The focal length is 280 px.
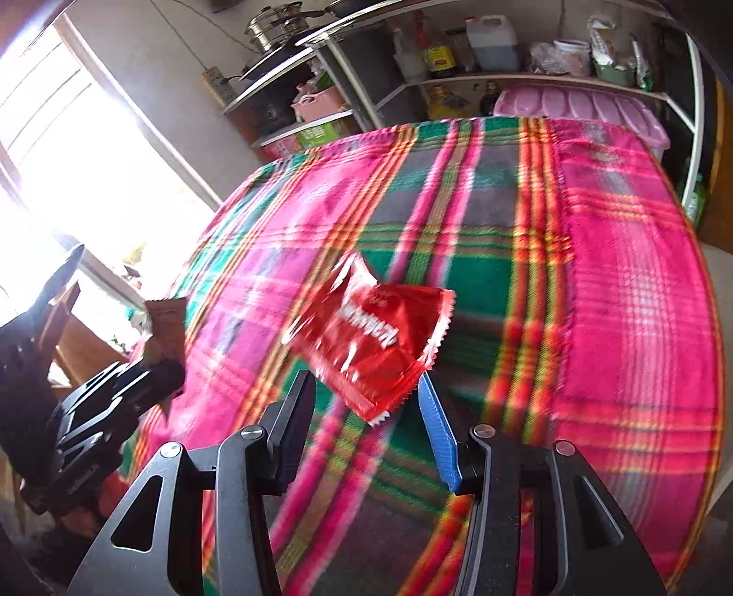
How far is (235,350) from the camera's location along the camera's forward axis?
0.201 m

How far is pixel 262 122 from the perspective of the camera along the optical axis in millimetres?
1067

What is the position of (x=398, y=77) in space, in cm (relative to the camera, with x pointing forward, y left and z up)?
(78.4, -12.5, 86.0)

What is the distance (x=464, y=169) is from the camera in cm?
19.3

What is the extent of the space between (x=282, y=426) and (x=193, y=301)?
0.890ft

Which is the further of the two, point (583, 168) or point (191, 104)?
point (191, 104)

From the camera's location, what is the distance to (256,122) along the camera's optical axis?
3.570 ft

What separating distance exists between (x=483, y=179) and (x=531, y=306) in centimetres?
11.2

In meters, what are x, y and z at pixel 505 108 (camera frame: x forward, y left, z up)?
(0.572, -0.396, 0.561)

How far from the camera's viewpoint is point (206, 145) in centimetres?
98.8

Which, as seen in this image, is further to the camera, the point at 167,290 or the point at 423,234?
the point at 167,290

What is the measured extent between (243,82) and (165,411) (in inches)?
56.67

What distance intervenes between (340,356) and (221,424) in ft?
0.355

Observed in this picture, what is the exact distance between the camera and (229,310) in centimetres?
23.5

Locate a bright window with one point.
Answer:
(68, 161)

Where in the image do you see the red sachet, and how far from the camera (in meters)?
(375,344), 0.137 meters

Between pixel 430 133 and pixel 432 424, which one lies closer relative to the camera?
pixel 432 424

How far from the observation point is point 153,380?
0.398ft

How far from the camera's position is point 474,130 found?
0.220m
